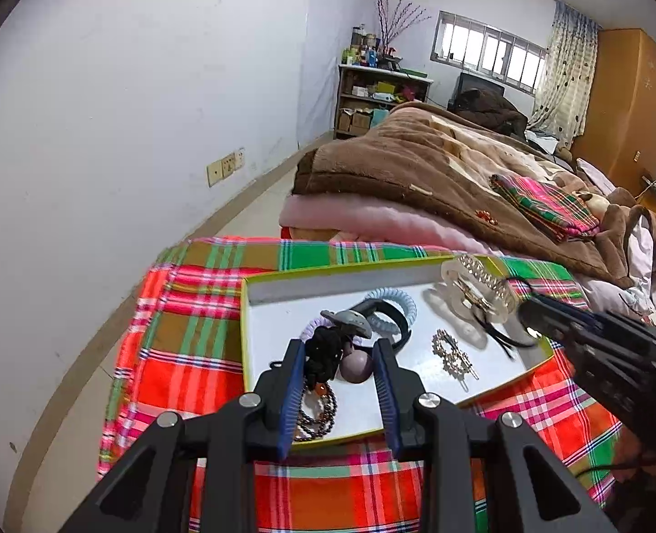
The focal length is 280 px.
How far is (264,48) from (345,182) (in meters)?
1.057

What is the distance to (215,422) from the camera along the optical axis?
67 mm

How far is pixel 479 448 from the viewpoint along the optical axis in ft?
0.191

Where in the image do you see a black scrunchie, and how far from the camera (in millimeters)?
(324, 353), 113 millimeters

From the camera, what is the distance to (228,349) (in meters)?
0.222

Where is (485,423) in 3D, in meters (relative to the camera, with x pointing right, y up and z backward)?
(0.048, -0.047, -0.065)

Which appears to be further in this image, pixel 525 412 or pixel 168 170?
pixel 168 170

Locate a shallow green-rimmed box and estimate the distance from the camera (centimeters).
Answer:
[342,270], 26.8 centimeters

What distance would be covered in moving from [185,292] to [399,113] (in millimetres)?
1226

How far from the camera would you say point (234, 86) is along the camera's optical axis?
3.029 ft

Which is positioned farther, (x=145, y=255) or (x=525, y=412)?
(x=145, y=255)

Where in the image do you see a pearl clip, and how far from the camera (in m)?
(451, 351), 0.234 m

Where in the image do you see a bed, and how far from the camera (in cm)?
[433, 176], 50.4 cm

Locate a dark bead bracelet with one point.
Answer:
[315, 410]

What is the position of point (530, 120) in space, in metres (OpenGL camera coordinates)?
(1.757, 1.300, -1.716)

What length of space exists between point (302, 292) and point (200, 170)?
2.989 feet

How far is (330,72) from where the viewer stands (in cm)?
168.8

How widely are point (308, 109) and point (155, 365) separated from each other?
180.2cm

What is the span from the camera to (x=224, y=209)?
1.160m

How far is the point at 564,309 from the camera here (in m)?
0.128

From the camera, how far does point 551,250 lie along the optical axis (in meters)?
0.441

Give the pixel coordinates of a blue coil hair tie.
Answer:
(411, 308)
